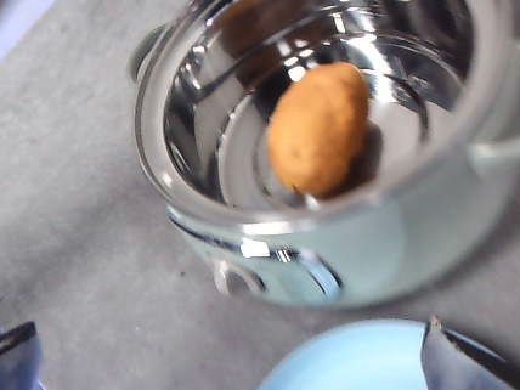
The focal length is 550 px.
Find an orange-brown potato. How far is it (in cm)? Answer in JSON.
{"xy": [316, 130], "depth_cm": 35.4}
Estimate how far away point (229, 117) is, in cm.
40.6
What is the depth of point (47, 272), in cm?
54.1
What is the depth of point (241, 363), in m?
0.412
